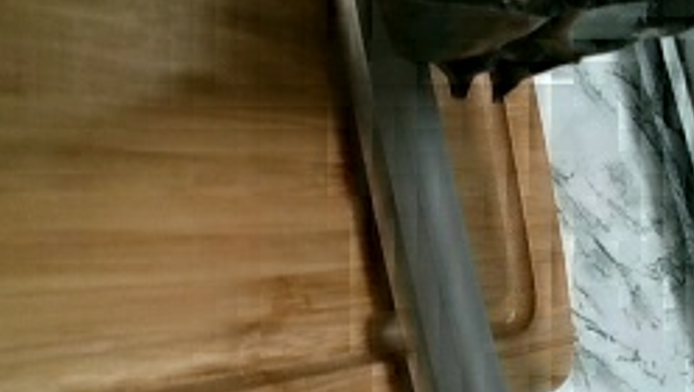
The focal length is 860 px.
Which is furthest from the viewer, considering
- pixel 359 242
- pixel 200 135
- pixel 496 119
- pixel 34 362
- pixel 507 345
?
pixel 496 119

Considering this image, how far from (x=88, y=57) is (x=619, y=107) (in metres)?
0.226

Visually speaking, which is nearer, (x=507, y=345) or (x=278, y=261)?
(x=278, y=261)

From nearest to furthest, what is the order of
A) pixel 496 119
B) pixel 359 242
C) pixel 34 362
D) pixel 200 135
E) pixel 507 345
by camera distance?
1. pixel 34 362
2. pixel 200 135
3. pixel 359 242
4. pixel 507 345
5. pixel 496 119

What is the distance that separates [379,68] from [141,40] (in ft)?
0.153

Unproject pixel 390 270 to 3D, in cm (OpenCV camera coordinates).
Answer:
(0.8, 1.4, 16.3)

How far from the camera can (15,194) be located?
122mm

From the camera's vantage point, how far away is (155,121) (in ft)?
0.469

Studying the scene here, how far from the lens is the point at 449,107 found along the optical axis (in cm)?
20.4

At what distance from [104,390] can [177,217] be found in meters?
0.031

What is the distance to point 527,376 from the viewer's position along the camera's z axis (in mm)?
193

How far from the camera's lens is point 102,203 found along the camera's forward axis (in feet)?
0.430

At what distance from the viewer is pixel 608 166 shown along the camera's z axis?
297mm

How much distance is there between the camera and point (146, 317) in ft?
0.429

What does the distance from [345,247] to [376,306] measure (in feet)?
0.043

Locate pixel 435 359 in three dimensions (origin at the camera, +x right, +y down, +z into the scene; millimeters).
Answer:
(16, 29, 153)

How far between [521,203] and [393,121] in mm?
62

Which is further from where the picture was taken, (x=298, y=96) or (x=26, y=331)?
(x=298, y=96)

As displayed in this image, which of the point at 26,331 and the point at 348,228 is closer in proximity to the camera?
the point at 26,331

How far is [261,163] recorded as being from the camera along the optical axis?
0.514 feet

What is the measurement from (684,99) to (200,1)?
21.9 cm

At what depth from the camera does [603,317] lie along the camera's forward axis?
0.265m

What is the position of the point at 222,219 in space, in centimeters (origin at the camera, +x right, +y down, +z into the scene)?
(-2.1, 0.4, 14.7)
